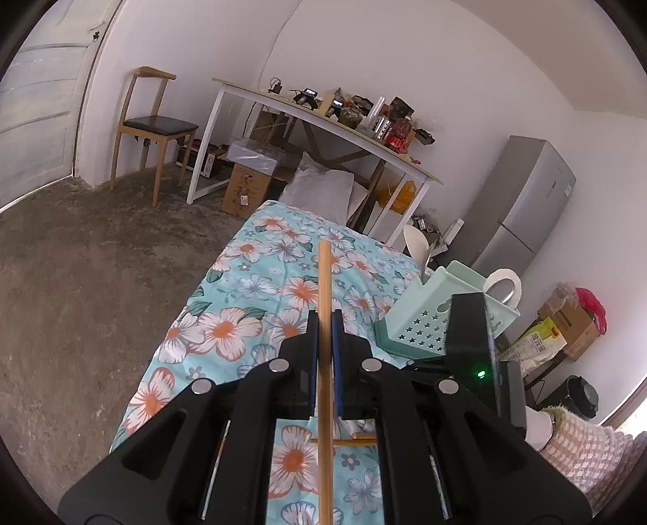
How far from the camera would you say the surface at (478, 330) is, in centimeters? 12.9 centimeters
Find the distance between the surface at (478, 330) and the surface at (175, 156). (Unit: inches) 83.3 inches
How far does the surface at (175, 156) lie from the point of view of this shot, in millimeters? 1588 millimeters
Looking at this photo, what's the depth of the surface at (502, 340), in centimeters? 169.2 centimeters
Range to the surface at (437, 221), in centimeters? 230.3 centimeters
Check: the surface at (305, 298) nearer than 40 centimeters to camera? yes
